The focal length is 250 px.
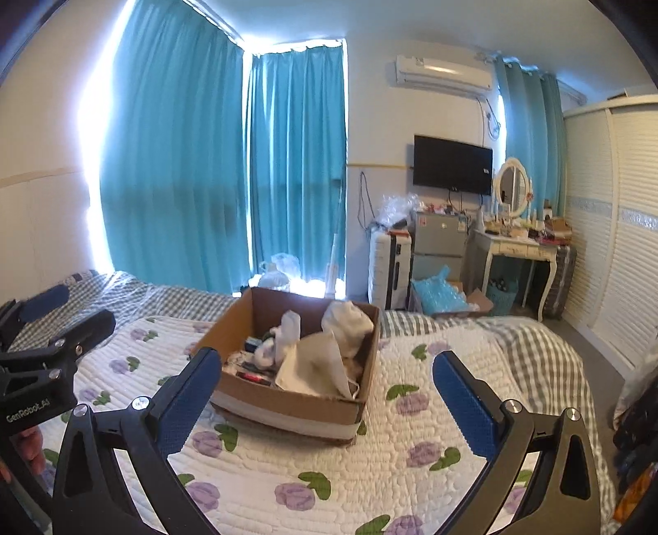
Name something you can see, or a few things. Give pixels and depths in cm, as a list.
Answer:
- flower-quilted bed (412,469): 23.2 cm

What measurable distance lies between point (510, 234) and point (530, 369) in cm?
185.3

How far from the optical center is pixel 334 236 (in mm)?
2288

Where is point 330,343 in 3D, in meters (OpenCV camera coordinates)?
(0.002, 0.076, 0.284)

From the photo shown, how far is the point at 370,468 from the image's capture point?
0.247 meters

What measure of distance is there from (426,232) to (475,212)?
66.5 cm

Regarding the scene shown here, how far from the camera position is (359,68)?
66.33 inches

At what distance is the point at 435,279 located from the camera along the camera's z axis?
1.515 metres

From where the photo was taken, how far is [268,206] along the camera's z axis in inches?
88.77

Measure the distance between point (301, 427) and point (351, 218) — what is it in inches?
79.52

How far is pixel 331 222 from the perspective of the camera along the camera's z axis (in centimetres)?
226.8

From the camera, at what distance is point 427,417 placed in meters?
0.299

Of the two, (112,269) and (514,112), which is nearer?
(112,269)

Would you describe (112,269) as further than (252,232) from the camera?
No

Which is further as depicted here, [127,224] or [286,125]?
[286,125]

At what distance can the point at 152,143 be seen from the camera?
101.5cm

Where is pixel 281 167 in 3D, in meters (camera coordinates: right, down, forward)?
(-0.427, -0.994, 2.137)

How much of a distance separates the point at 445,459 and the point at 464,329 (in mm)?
266
